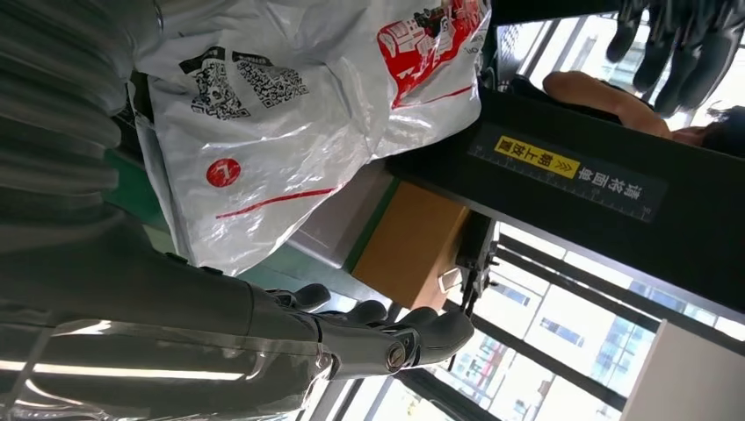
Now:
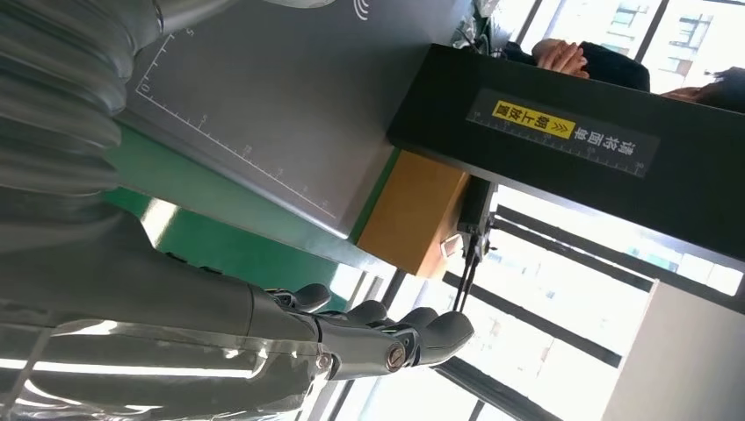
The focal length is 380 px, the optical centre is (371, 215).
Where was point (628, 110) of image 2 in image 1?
[634, 153]
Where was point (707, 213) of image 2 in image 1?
[717, 265]
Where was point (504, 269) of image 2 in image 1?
[506, 299]
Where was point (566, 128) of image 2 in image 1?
[570, 167]
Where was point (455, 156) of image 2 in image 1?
[455, 190]
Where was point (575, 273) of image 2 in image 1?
[579, 307]
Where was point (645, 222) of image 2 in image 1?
[650, 270]
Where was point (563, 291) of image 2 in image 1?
[566, 325]
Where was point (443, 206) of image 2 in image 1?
[442, 238]
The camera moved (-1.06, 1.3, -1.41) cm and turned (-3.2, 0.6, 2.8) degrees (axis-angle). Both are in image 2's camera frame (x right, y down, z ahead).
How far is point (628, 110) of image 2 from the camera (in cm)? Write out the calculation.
In image 1: (634, 153)
Lens distortion: small
Without the rotation = (634, 153) rotated by (3.2, -0.6, -2.8) degrees = (627, 119)
Disparity in y = 119 - 110 = 9 px, too small to triangulate
Depth by eye ~ 42.3 cm
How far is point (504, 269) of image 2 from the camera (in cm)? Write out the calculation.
In image 1: (506, 299)
Lens distortion: small
Without the rotation = (506, 299) rotated by (3.2, -0.6, -2.8) degrees = (504, 270)
Disparity in y = 270 - 269 = 1 px, too small to triangulate
Depth by eye ~ 289.2 cm
